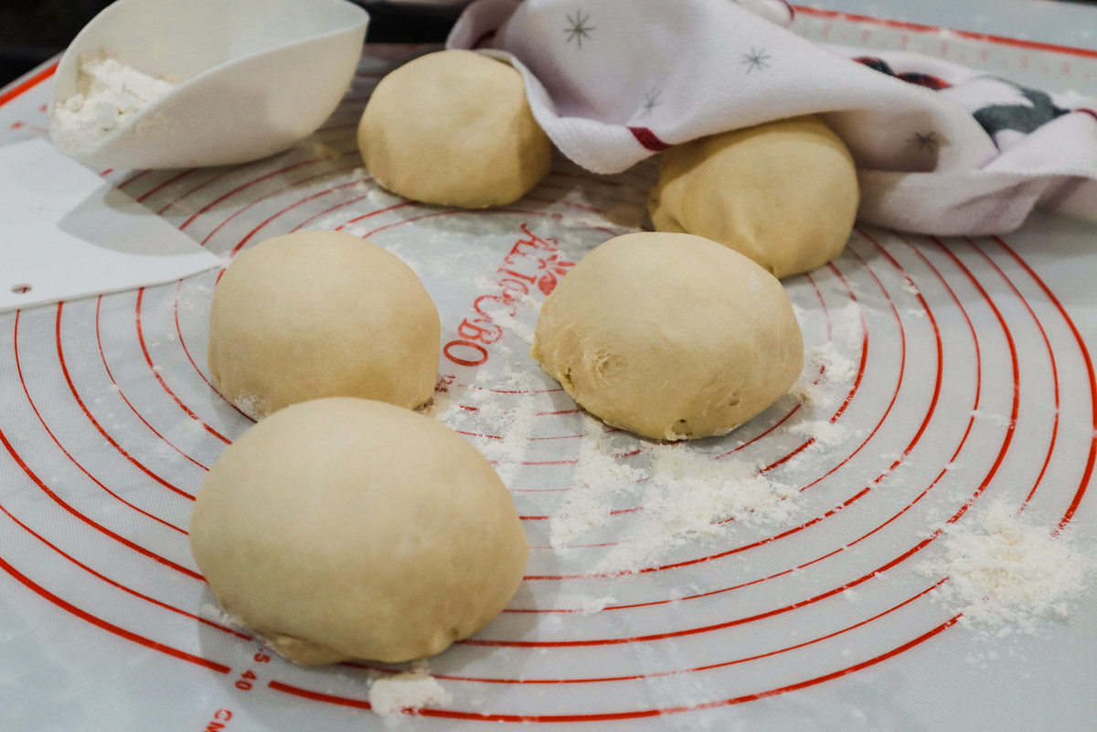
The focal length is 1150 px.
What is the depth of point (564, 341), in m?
0.389
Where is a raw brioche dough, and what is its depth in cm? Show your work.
Location: (357, 532)
Opposite edges: (193, 512), (526, 555)
Apparent span = √((526 − 193)² + (555 − 512)²) = 336 px
Real span ≈ 8.8 cm
Distance from the camera = focal length × real span ÷ apparent span = 1150 × 8.8 ÷ 336 = 30.1 cm
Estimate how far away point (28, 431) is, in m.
0.369
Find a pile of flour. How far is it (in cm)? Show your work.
Location: (1006, 571)
Opposite edges: (922, 562), (1082, 579)
Apparent span = √((1082 − 922)² + (579 − 562)²) = 161 px
Real span ≈ 4.8 cm
Distance from the camera = focal length × real span ÷ apparent span = 1150 × 4.8 ÷ 161 = 34.3 cm
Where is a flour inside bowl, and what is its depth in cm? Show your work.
Location: (102, 102)
Opposite edges: (53, 137), (146, 73)
Apparent span = √((146 − 53)² + (137 − 73)²) = 113 px
Real span ≈ 4.4 cm
Distance from the camera = focal length × real span ÷ apparent span = 1150 × 4.4 ÷ 113 = 44.8 cm
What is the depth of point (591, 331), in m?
0.380
